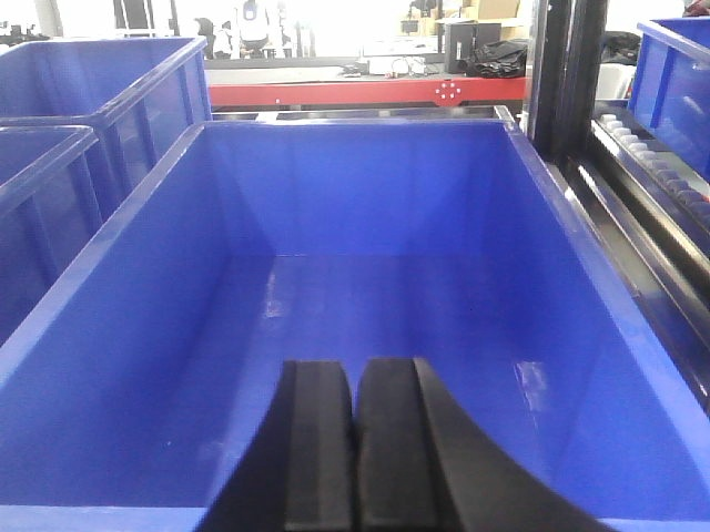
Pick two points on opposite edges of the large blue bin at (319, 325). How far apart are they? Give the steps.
Physical span ≈ 35.7 cm
Edges: (21, 325), (648, 325)
Span in pixels = 648 - 21 = 627 px
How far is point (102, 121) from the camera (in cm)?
65.0
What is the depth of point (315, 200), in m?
0.65
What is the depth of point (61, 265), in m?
0.57
